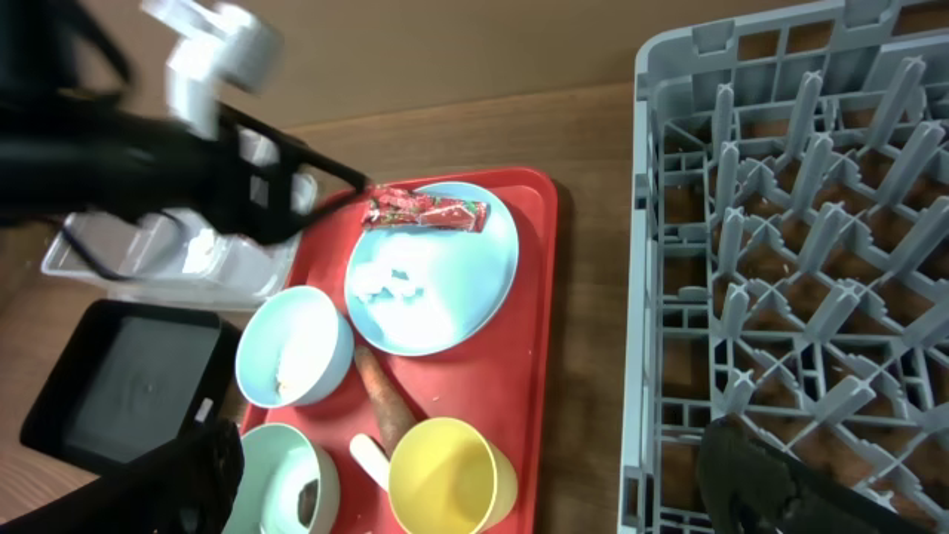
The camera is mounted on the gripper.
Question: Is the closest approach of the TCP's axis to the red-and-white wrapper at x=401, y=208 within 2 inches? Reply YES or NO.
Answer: NO

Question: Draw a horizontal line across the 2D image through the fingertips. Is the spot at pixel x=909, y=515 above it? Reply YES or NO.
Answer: NO

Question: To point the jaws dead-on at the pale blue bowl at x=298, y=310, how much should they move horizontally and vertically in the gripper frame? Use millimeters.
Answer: 174 to the left and 170 down

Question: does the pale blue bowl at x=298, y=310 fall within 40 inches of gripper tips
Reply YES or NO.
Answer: YES

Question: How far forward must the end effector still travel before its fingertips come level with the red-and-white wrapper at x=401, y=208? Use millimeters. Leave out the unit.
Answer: 411

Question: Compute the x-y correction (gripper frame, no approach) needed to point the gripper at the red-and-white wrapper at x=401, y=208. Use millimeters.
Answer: 75 to the left and 83 down

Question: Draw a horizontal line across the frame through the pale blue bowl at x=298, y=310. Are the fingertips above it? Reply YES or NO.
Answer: NO

